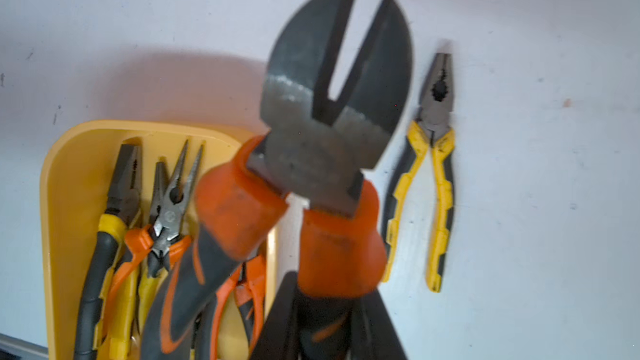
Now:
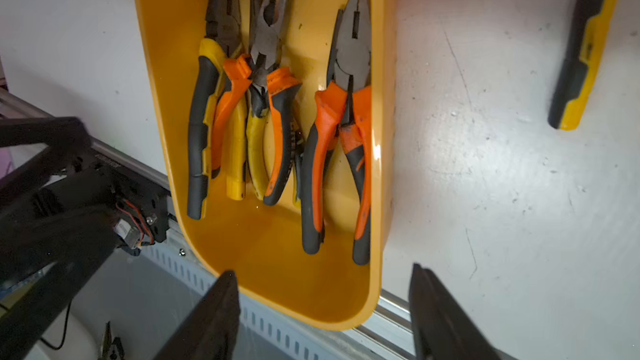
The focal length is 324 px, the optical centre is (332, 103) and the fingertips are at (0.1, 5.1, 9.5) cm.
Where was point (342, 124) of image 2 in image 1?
[236, 284]
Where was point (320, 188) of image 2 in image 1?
[216, 344]
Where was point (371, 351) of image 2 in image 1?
out of view
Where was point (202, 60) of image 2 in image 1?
[101, 236]
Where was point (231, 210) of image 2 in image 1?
out of view
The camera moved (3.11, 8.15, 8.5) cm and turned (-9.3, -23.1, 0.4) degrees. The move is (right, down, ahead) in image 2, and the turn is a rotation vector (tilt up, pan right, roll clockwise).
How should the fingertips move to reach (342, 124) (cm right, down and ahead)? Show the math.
In image 1: (236, 284)
Lens distortion: small, but non-square pixels can throw off triangulation
Estimated depth ≈ 21.4 cm
Right of the camera = (x - centre x) · depth / focal length = (342 - 332) · 21.4 / 324 = 0.7 cm
Down from the camera = (y - centre y) · depth / focal length = (124 - 103) · 21.4 / 324 = 1.4 cm
Offset = (right, down, depth) - fingertips = (0.7, 1.4, 21.4) - (0.1, 5.1, 9.5) = (0.6, -3.7, 11.9) cm
Between the fingers? no
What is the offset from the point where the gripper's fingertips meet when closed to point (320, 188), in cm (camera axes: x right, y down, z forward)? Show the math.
In image 1: (216, 344)
Lens distortion: small, but non-square pixels can throw off triangulation
Estimated depth ≈ 21.8 cm
Right of the camera ≈ -0.8 cm
Down from the camera ≈ 5.3 cm
Offset = (right, down, depth) - fingertips = (-0.8, 5.3, 21.8) - (0.1, 5.1, 9.5) = (-0.9, 0.2, 12.3) cm
Between the fingers? no
